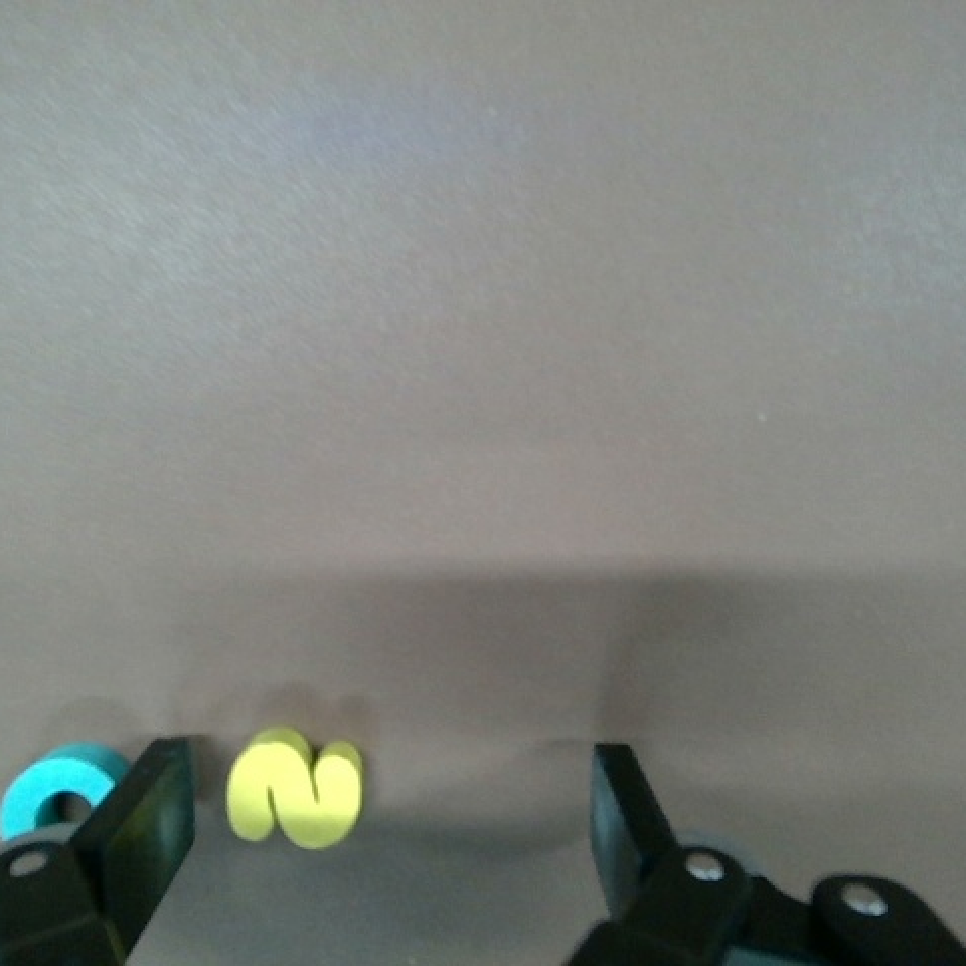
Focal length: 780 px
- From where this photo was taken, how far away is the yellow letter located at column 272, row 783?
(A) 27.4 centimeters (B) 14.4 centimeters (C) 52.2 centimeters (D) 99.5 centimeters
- (B)
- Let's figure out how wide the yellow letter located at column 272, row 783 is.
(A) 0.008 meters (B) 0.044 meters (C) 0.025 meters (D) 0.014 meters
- (C)
